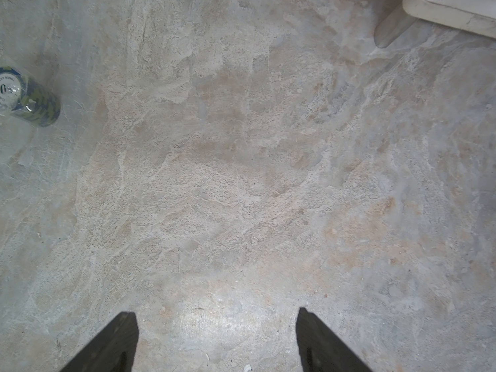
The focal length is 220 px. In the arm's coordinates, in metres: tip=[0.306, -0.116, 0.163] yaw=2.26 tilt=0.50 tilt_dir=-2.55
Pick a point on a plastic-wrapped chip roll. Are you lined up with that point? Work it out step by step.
Plastic-wrapped chip roll: at (17, 97)
Spot straight below the gripper: (211, 245)
Error right in the picture: about -0.174 m
Error up in the picture: about 0.133 m
Picture right, in the arm's axes = (cos(yaw), sin(yaw)) = (cos(2.26), sin(2.26)) = (-0.636, 0.772)
Picture up, in the arm's axes = (-sin(yaw), cos(yaw)) = (-0.772, -0.636)
Move = error right * picture right + error up * picture up = -0.174 * (-0.636, 0.772) + 0.133 * (-0.772, -0.636) = (0.008, -0.219) m
Goal = tip + move = (0.306, -0.116) + (0.008, -0.219) = (0.314, -0.335) m
Length of the move = sqrt(0.008^2 + (-0.219)^2) = 0.219 m
Lined up (within 0.02 m)? 0.219 >= 0.02, so no
